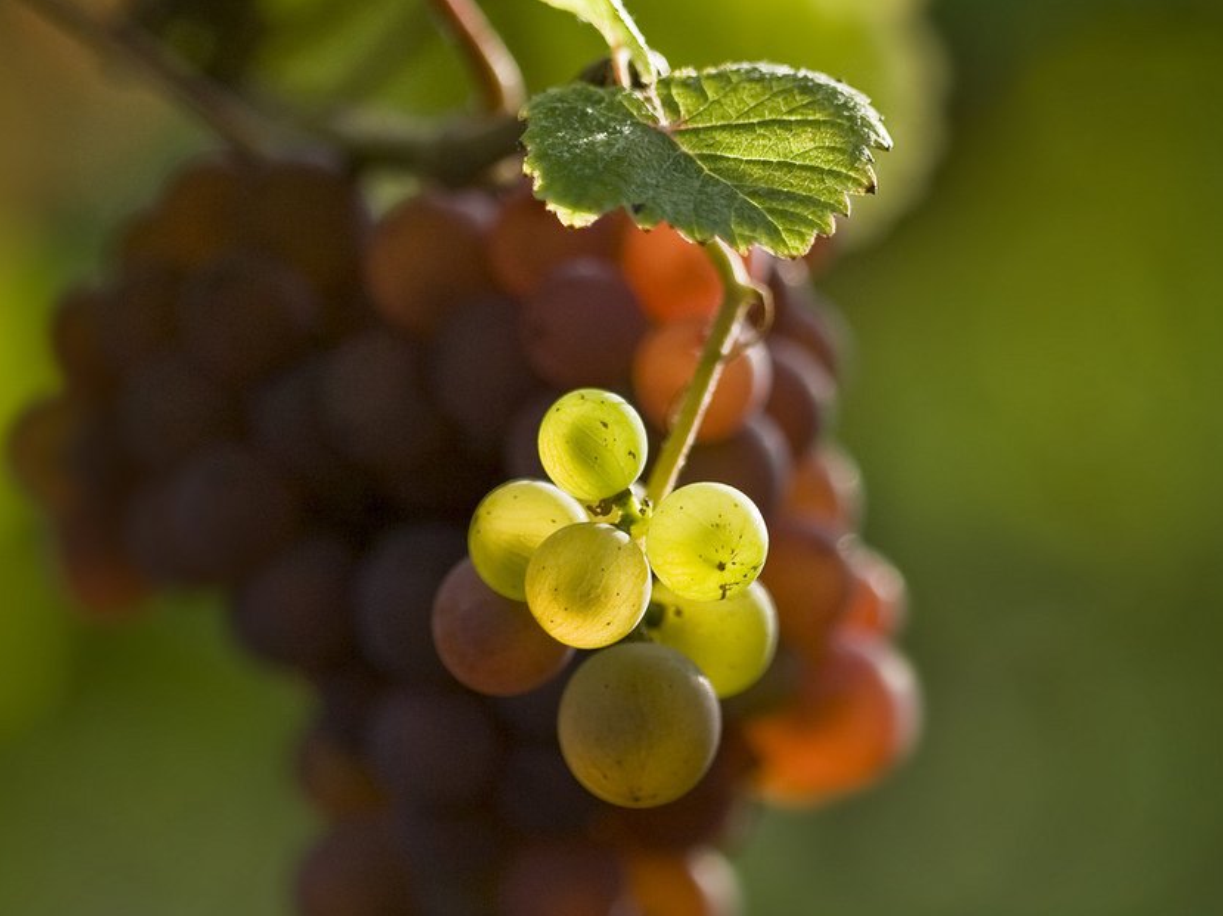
Operator: If I'm looking through this camera, how far away is the dark purple grape at pixel (213, 518)?
A) 16.2 inches
B) 25.0 inches
Robot: A)
Operator: If I'm looking through this camera, how far away is the cluster stem at pixel (702, 368)?
A) 27.0 inches
B) 13.1 inches
C) 3.1 inches
D) 6.4 inches
Robot: B)
Operator: If I'm looking through this camera, how far away is the spot at pixel (216, 418)?
A) 16.4 inches
B) 31.3 inches
C) 4.5 inches
D) 8.6 inches
Robot: A)
